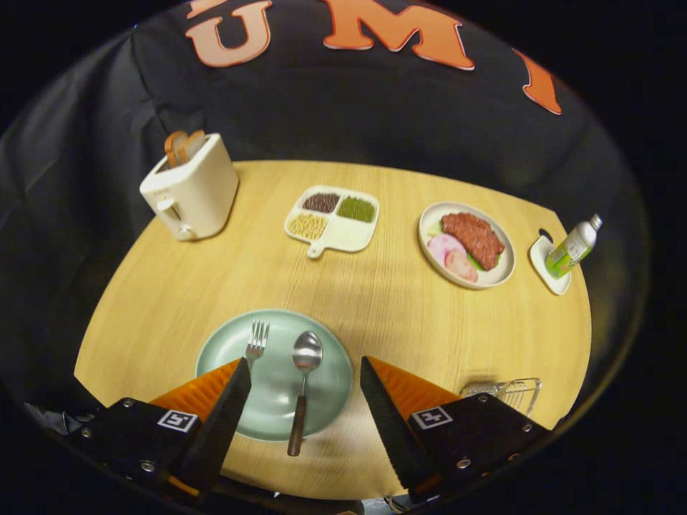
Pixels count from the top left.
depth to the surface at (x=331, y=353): 27.8 cm
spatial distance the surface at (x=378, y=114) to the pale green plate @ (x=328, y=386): 68.2 cm
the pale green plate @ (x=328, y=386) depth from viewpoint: 25.3 cm
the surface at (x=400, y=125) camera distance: 52.3 cm
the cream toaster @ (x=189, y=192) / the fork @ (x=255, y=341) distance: 29.4 cm
